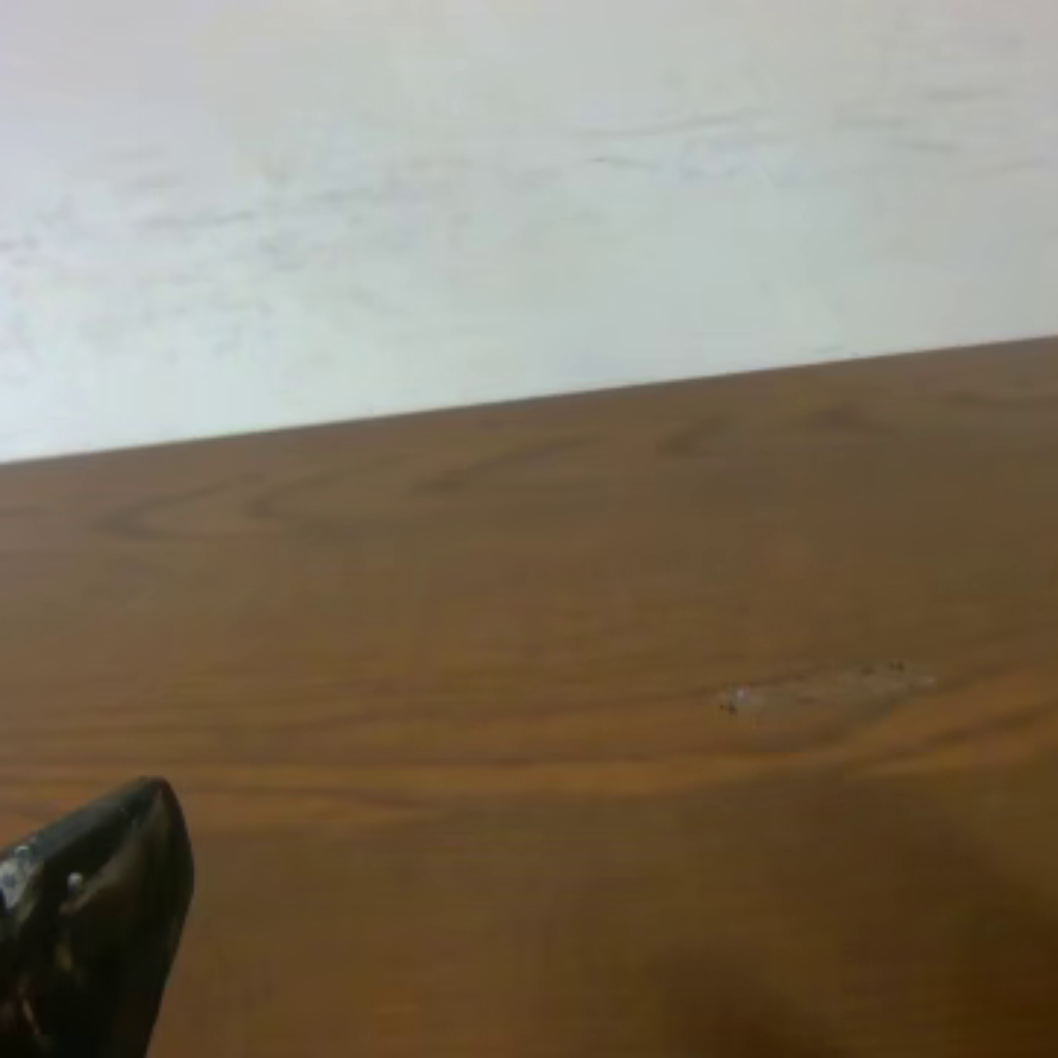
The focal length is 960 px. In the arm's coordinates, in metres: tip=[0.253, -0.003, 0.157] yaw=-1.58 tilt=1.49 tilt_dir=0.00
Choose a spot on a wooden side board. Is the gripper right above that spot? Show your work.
Wooden side board: at (659, 695)
Going straight down, the gripper lands: below the image
Offset right in the image ≈ -0.021 m
Offset up in the image ≈ 0.216 m
Image right, in the arm's axes = (cos(yaw), sin(yaw)) = (cos(-1.58), sin(-1.58)) = (-0.009, -1.000)
Image up, in the arm's axes = (-sin(yaw), cos(yaw)) = (1.000, -0.009)
Move = offset right · image right + offset up · image up = -0.021 · (-0.009, -1.000) + 0.216 · (1.000, -0.009) = (0.216, 0.019) m
Target = tip + move = (0.253, -0.003) + (0.216, 0.019) = (0.469, 0.016) m
Length of the move = √(0.216² + 0.019²) = 0.217 m
Lined up (within 0.02 m)? 0.217 ≥ 0.02, so no
